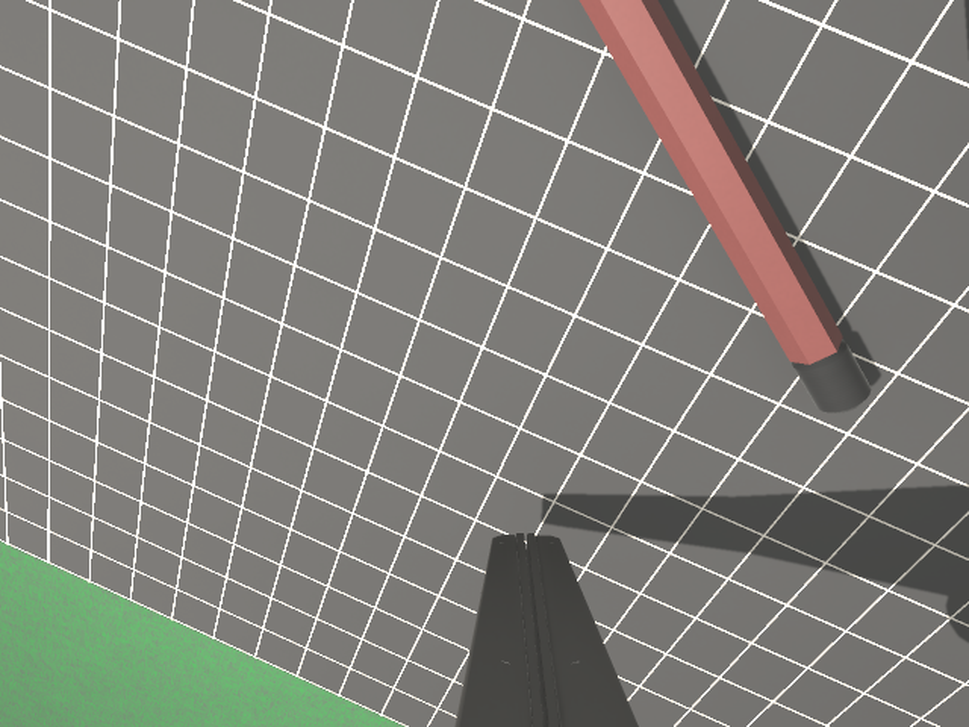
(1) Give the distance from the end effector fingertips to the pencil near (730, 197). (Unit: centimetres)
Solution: The straight-line distance between the gripper tips and the pencil near (730, 197) is 7.5 cm.
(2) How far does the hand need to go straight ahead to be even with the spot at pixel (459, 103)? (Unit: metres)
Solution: Ignoring sideways offset, the spot at pixel (459, 103) is ahead of the fingertips along the gripper's pointing direction by 0.015 m.
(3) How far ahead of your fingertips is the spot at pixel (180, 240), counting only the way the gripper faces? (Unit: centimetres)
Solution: In the pointing direction, the distance still to close between the jaws and the spot at pixel (180, 240) is 2.7 cm.
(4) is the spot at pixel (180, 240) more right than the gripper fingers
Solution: No.
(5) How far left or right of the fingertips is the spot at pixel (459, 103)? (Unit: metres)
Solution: The horizontal offset in the image from the tool tip to the spot at pixel (459, 103) is 0.012 m left.
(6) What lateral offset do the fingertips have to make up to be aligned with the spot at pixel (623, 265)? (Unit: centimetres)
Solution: The TCP must translate sideways to align with the spot at pixel (623, 265), by 1.7 cm right.
